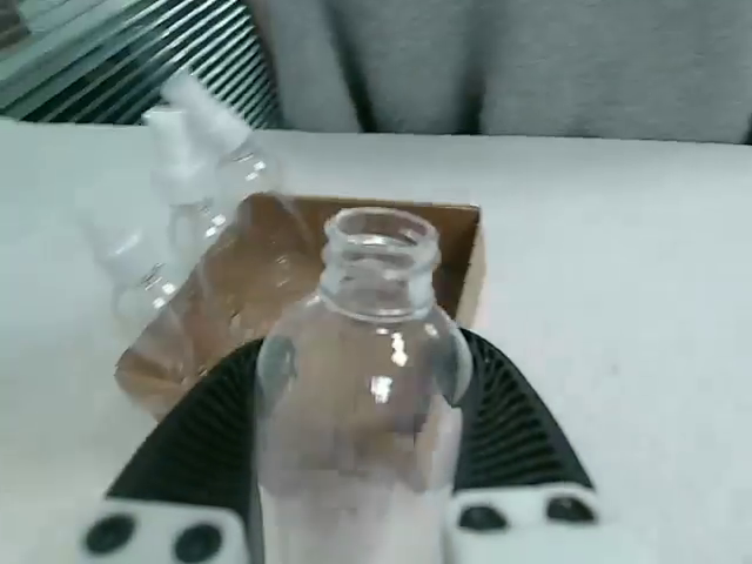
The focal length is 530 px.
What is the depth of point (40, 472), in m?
0.280
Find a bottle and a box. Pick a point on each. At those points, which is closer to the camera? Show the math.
Bottle: at (364, 369), depth ≈ 10.8 cm
Box: at (236, 267), depth ≈ 30.0 cm
Comparison: 10.8 < 30.0
Answer: bottle
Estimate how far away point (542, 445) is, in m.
0.090
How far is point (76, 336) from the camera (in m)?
0.359
